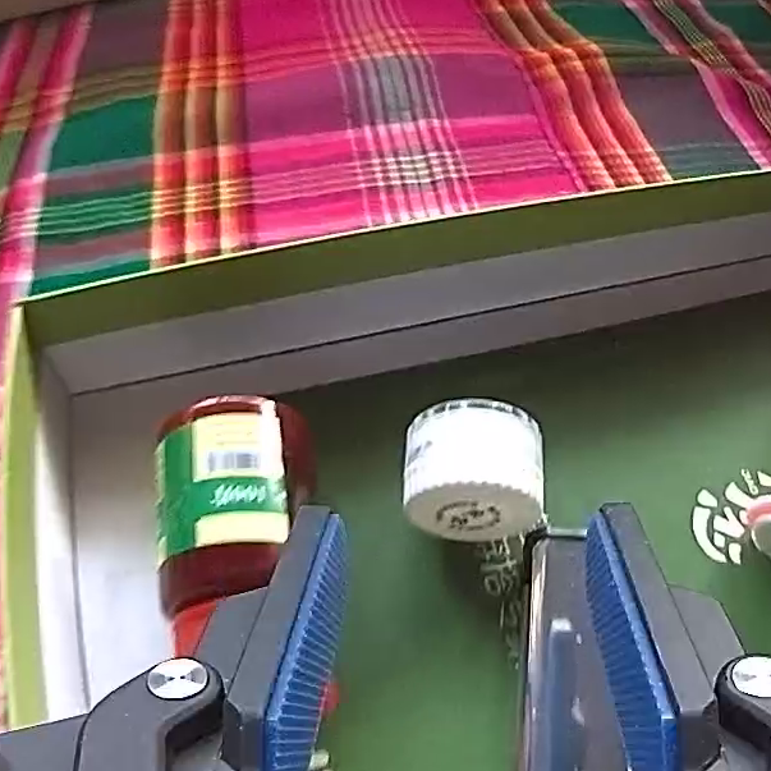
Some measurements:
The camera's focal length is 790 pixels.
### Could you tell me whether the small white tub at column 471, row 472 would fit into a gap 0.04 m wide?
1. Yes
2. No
1

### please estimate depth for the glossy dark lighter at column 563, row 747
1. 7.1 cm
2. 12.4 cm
2

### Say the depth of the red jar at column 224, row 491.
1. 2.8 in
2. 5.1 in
2

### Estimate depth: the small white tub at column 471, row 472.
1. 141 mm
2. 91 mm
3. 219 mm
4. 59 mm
1

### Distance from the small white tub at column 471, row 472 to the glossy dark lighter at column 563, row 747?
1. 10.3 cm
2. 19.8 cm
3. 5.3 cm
3

